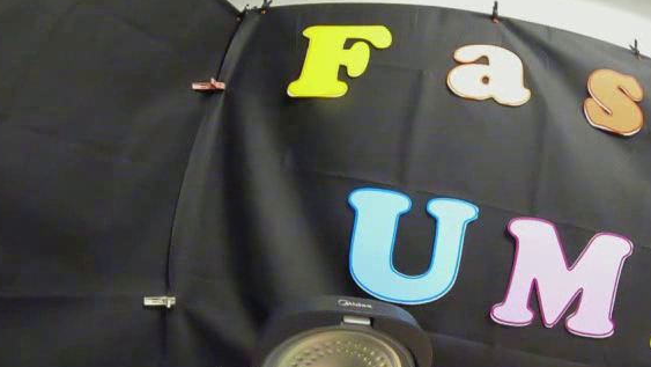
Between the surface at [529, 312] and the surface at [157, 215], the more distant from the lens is the surface at [157, 215].
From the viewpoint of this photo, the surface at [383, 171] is 0.989 meters away.
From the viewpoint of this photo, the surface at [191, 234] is 1.058 meters away.
